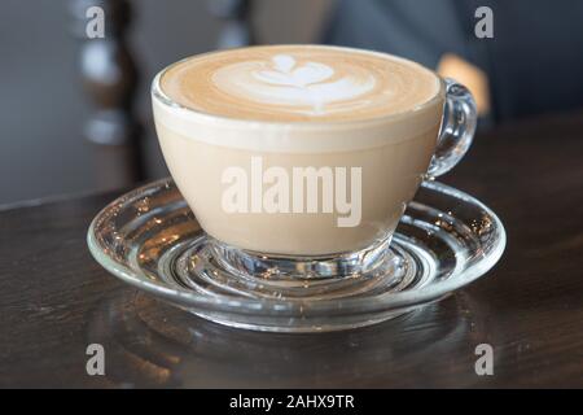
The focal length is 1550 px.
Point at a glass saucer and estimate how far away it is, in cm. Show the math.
Pixel: (209, 288)
Opposite edges: (92, 253), (496, 261)
Span in pixels = sqrt((496 - 92)**2 + (261 - 253)**2) = 404 px
Physical span ~ 14.6 cm
Distance from the camera = focal length * physical span / span in pixels = 1550 * 14.6 / 404 = 56.0 cm
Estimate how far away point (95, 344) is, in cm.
51.0
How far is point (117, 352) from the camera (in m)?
0.50
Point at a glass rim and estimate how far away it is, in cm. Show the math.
Pixel: (298, 125)
Opposite edges: (150, 94), (443, 94)
Span in pixels = 443 - 150 = 293 px
Physical span ~ 10.2 cm
Distance from the camera = focal length * physical span / span in pixels = 1550 * 10.2 / 293 = 54.0 cm
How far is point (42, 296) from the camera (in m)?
0.55
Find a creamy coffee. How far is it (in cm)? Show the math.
Pixel: (298, 142)
Opposite edges: (161, 142), (433, 147)
Span in pixels = sqrt((433 - 161)**2 + (147 - 142)**2) = 272 px
Physical span ~ 9.3 cm
Distance from the camera = focal length * physical span / span in pixels = 1550 * 9.3 / 272 = 53.0 cm
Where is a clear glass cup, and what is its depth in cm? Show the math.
Pixel: (281, 148)
Opposite edges: (183, 195), (460, 158)
Span in pixels = sqrt((460 - 183)**2 + (195 - 158)**2) = 279 px
Physical span ~ 9.7 cm
Distance from the camera = focal length * physical span / span in pixels = 1550 * 9.7 / 279 = 53.9 cm
